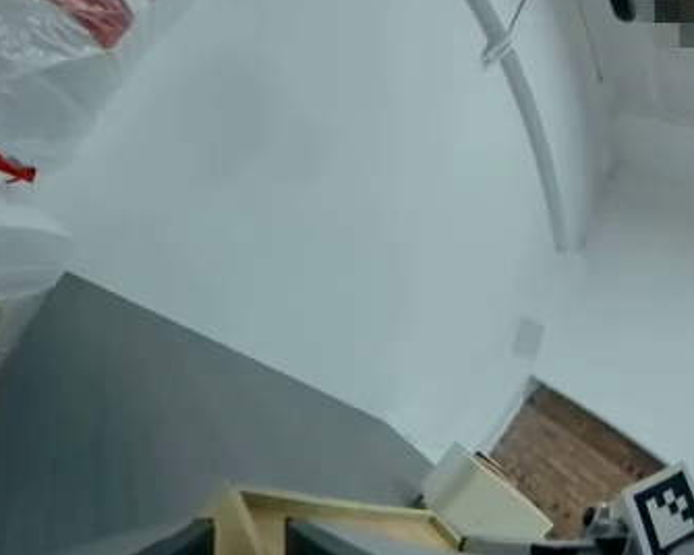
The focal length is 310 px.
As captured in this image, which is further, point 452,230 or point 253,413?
point 452,230

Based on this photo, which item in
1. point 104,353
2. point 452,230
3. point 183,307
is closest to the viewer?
point 104,353

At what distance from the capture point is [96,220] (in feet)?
1.485

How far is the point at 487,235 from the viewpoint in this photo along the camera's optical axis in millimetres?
1202

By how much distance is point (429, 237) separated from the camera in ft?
3.281

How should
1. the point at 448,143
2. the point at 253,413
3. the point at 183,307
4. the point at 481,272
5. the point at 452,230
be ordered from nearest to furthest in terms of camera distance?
1. the point at 253,413
2. the point at 183,307
3. the point at 448,143
4. the point at 452,230
5. the point at 481,272

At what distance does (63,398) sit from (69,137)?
1.014 ft

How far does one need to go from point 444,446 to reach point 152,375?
65.67 inches

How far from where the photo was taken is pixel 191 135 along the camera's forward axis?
1.755 ft

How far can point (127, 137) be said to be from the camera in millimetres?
464

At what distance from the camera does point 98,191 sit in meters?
0.447

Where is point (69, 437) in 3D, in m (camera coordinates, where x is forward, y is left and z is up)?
(0.135, 0.181, -0.098)

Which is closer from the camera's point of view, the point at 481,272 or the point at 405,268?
the point at 405,268

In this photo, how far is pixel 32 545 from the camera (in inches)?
2.22

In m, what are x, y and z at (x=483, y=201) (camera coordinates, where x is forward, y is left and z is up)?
(1.134, -0.467, 0.267)

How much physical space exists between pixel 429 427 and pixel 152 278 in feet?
4.429

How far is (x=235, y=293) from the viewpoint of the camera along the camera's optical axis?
2.145 feet

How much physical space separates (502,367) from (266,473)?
1.676 metres

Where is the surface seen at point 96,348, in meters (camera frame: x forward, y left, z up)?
(0.269, 0.273, -0.065)

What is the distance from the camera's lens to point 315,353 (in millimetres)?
839

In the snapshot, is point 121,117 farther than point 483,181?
No

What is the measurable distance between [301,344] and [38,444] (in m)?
0.696

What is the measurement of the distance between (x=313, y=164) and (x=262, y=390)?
19.28 inches
